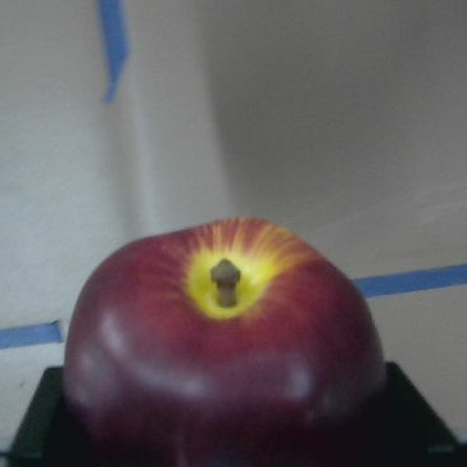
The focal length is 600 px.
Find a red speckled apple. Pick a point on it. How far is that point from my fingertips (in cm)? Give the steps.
Where the fingertips would meet: at (218, 388), depth ≈ 16.0 cm
Red speckled apple: at (225, 359), depth ≈ 12.0 cm
Ahead = object depth - fingertip depth = 12.0 - 16.0 = -4.0 cm
Right of the fingertips ≈ -0.2 cm
Down from the fingertips ≈ -2.0 cm
Straight-line distance = √(ahead² + right² + down²) = √((-4.0)² + (-0.2)² + (-2.0)²) = 4.5 cm
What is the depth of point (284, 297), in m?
0.132
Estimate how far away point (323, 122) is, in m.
0.246
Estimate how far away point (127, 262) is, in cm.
14.2
